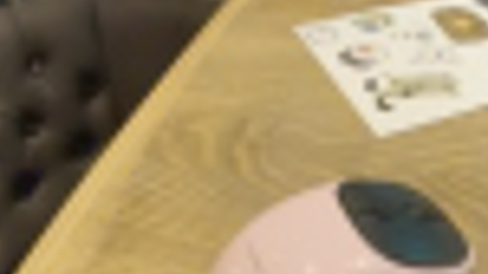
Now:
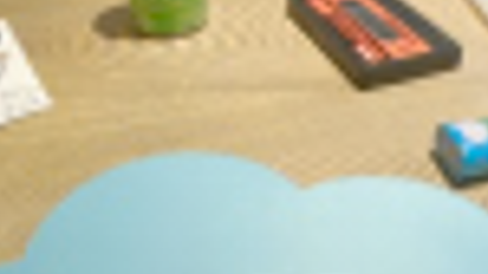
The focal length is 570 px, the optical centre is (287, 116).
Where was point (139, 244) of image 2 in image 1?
out of view
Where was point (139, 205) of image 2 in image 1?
out of view
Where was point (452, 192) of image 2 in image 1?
out of view
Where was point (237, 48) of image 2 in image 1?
out of view
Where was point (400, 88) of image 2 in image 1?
out of view
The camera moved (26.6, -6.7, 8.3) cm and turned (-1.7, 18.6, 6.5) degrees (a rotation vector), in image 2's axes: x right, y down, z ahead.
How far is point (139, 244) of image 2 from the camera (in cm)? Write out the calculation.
Match in image 1: out of view, so can't triangulate
Depth by eye ≈ 24.5 cm
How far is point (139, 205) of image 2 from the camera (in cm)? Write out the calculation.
Match in image 1: out of view, so can't triangulate
Depth by eye ≈ 26.4 cm
